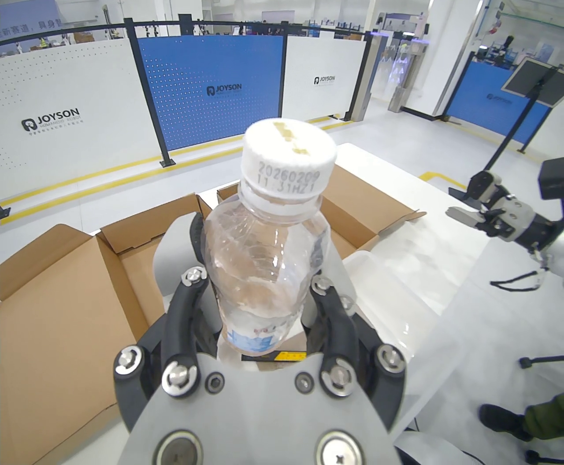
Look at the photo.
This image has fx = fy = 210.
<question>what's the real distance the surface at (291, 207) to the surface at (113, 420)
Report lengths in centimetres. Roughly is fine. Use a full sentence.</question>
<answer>The direct distance between the surface at (291, 207) and the surface at (113, 420) works out to 38 cm.</answer>
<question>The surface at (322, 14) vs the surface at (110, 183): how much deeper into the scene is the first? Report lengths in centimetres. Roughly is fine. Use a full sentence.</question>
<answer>With the surface at (110, 183) set to zero depth, the surface at (322, 14) sits at 93 cm.</answer>
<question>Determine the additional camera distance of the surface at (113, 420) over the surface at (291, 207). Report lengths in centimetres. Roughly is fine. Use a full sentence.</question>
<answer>How much farther the surface at (113, 420) is than the surface at (291, 207) from the camera: 18 cm.</answer>
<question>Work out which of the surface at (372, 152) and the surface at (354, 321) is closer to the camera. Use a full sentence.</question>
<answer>The surface at (372, 152) and the surface at (354, 321) differ in depth, and the closer of them is the surface at (354, 321).</answer>
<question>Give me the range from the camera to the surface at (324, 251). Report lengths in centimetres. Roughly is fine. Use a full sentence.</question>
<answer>From where the picture was taken, the surface at (324, 251) is about 10 cm away.</answer>
